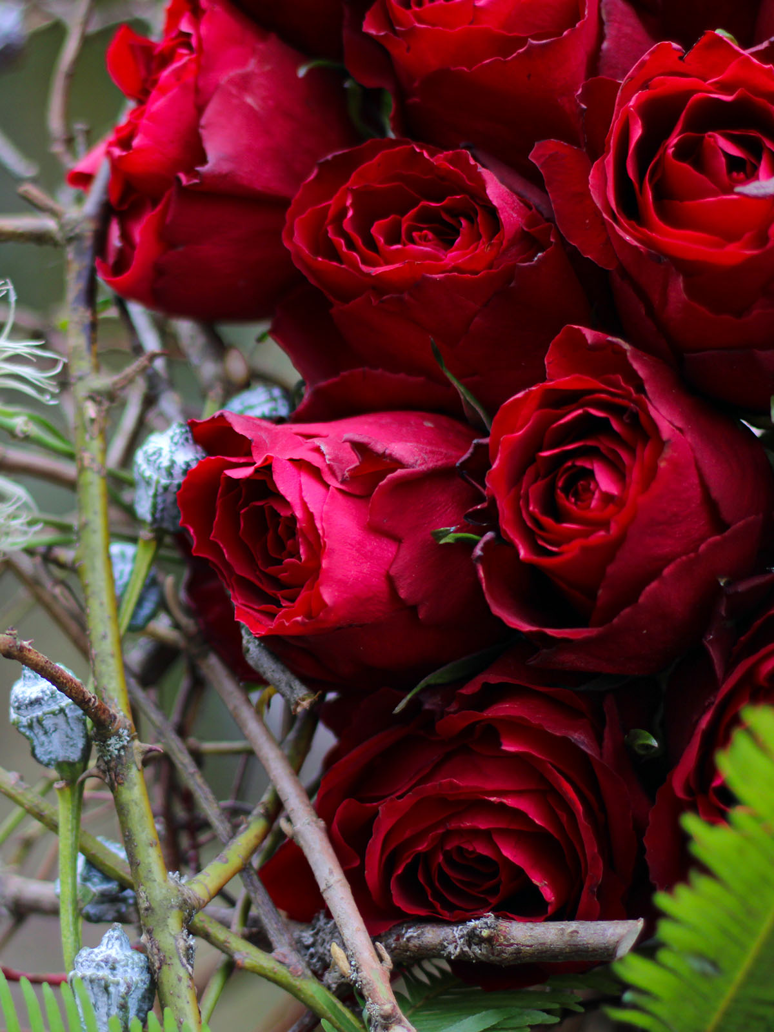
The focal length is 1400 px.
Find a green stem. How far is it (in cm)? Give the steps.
Position in the image: (109, 638)
Opposite edges: (103, 168), (178, 1022)
Apparent span = √((178 - 103)² + (1022 - 168)²) = 857 px
Actual span ≈ 13.3 cm
Depth = focal length × actual span / apparent span = 1400 × 13.3 / 857 = 21.7 cm
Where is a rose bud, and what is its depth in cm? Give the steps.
Position in the image: (478, 807)
Opposite edges: (261, 869), (636, 782)
Apparent span = √((636 - 261)² + (869 - 782)²) = 385 px
Actual span ≈ 5.4 cm
Depth = focal length × actual span / apparent span = 1400 × 5.4 / 385 = 19.6 cm
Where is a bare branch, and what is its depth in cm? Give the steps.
Position in the image: (514, 942)
Opposite edges: (380, 942), (636, 939)
Apparent span = √((636 - 380)² + (942 - 939)²) = 256 px
Actual span ≈ 3.5 cm
Depth = focal length × actual span / apparent span = 1400 × 3.5 / 256 = 19.1 cm
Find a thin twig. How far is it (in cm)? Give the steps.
Position in the image: (216, 822)
Opposite edges: (129, 677), (302, 970)
Apparent span = √((302 - 129)² + (970 - 677)²) = 340 px
Actual span ≈ 5.4 cm
Depth = focal length × actual span / apparent span = 1400 × 5.4 / 340 = 22.2 cm
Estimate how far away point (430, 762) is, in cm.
20.3
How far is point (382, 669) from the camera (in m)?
0.208
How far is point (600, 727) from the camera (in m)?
0.200
